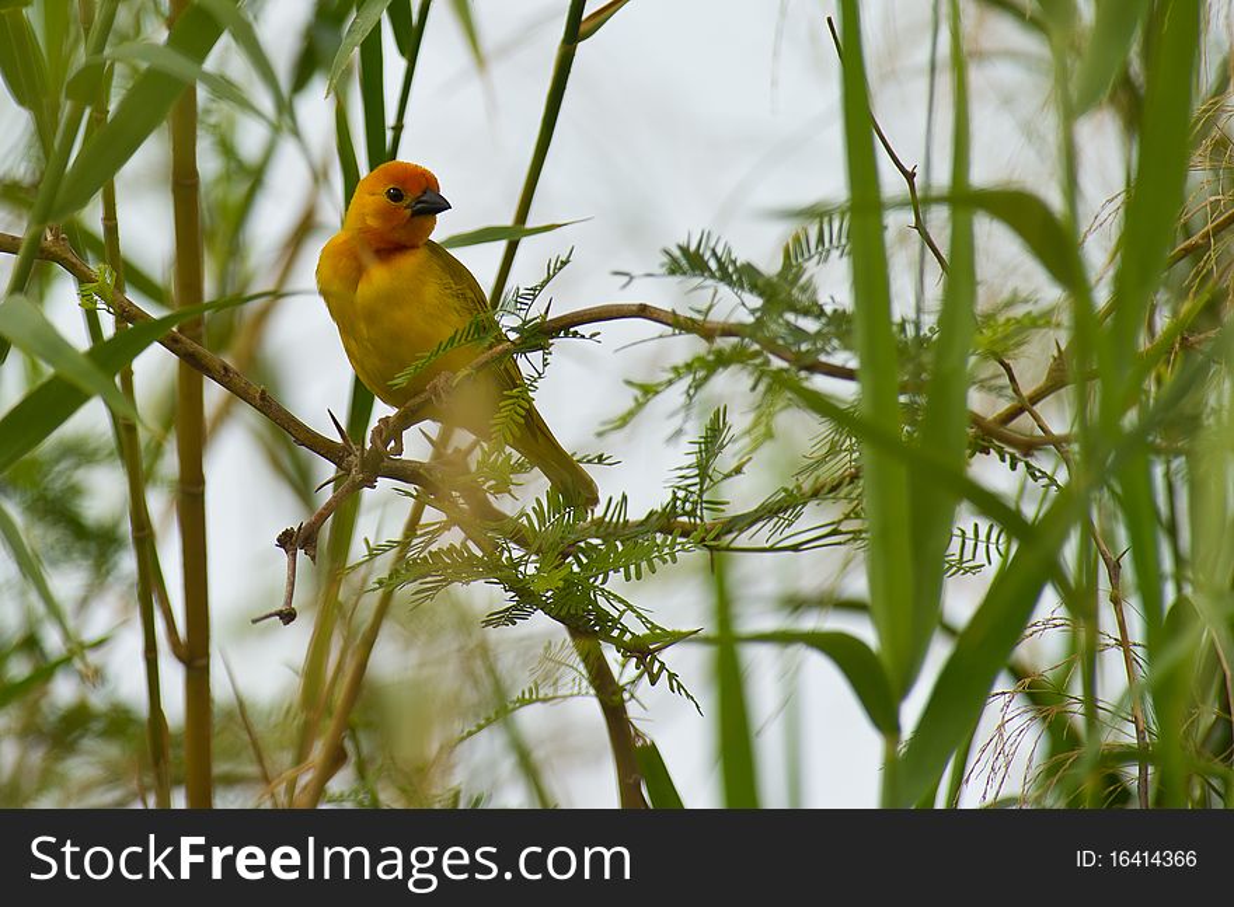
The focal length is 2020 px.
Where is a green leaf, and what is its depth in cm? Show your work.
Pixel: (983, 652)
Opposite edges: (899, 803), (1070, 489)
Apparent span = √((1070 − 899)² + (803 − 489)²) = 358 px
Actual span ≈ 12.1 cm
Depth = focal length × actual span ÷ apparent span = 2020 × 12.1 ÷ 358 = 68.3 cm
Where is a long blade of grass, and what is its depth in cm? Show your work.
Pixel: (731, 701)
Opposite edges: (717, 553), (742, 808)
Apparent span = √((742 − 717)² + (808 − 553)²) = 256 px
Actual span ≈ 8.6 cm
Depth = focal length × actual span ÷ apparent span = 2020 × 8.6 ÷ 256 = 67.9 cm
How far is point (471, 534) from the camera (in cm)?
83.4
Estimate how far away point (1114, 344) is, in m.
0.651
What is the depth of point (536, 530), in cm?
83.1
